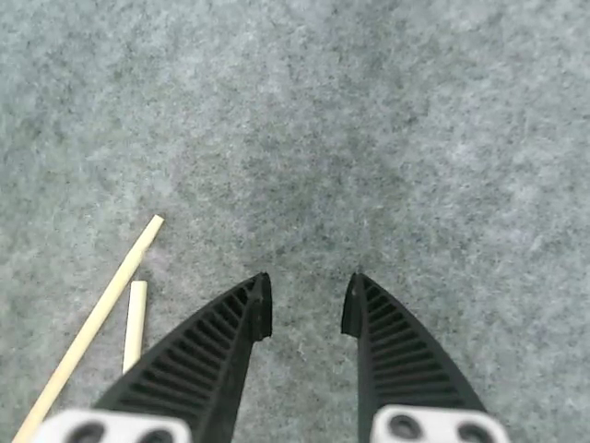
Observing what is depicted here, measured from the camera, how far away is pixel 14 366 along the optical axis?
0.552 feet

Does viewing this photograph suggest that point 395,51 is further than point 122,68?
No

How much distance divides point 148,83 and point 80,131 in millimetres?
35

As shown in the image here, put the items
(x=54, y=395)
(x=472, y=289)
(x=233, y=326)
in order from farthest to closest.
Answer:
1. (x=54, y=395)
2. (x=472, y=289)
3. (x=233, y=326)

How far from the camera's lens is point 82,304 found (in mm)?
165

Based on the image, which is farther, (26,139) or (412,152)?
(26,139)

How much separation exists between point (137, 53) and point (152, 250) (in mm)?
80

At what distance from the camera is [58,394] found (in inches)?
6.41

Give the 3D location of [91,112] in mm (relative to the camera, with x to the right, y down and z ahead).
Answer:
(-81, -43, 172)

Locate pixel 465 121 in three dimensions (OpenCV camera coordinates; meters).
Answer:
(0.060, -0.033, 0.145)

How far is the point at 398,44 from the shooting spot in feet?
0.50

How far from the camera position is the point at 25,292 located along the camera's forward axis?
170 millimetres

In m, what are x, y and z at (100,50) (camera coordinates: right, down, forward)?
(-0.078, -0.069, 0.174)

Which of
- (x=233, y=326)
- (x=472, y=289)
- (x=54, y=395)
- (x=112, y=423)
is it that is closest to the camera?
(x=112, y=423)

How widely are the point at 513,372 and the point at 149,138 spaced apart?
0.502ft

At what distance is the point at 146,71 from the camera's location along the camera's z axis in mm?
169

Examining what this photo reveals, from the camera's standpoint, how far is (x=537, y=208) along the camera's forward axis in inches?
5.42

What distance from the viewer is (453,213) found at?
0.14 metres

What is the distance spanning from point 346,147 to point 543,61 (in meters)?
0.07

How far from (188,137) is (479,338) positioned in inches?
4.96

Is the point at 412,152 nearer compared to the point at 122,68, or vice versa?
the point at 412,152

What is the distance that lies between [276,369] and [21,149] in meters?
0.14

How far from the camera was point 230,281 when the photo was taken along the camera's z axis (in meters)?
0.15
